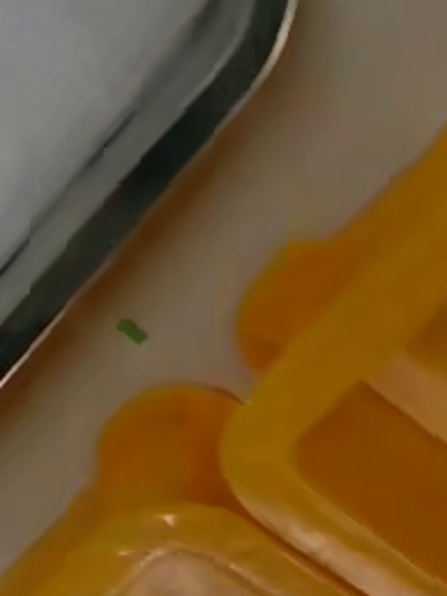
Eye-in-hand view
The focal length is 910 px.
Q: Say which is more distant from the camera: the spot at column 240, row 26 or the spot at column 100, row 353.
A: Of the two, the spot at column 240, row 26 and the spot at column 100, row 353, the farther is the spot at column 100, row 353.
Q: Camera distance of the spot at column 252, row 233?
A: Relative to the camera, the spot at column 252, row 233 sits at a depth of 251 millimetres.
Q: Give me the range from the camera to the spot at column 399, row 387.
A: From the lens, the spot at column 399, row 387 is about 269 millimetres away.
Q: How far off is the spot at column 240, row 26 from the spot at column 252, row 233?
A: The straight-line distance between the spot at column 252, row 233 and the spot at column 240, row 26 is 68 millimetres.
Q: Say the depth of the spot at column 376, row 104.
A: The camera sees the spot at column 376, row 104 at a depth of 237 millimetres.
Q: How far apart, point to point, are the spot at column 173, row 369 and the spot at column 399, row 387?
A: distance from the spot at column 173, row 369 to the spot at column 399, row 387 is roughly 64 millimetres
